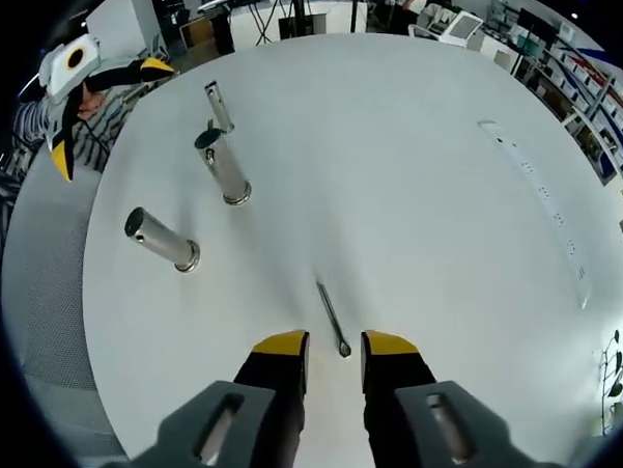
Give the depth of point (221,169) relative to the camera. 13.2 centimetres, roughly.
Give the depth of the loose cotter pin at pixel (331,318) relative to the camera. 13.4 centimetres, roughly.
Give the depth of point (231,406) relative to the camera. 5.0 centimetres, roughly.
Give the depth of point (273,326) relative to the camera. 13.3 centimetres, roughly.
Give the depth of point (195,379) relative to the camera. 11.7 centimetres, roughly.
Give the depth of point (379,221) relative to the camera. 16.0 centimetres, roughly.
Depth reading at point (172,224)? Close to 17.2 centimetres.
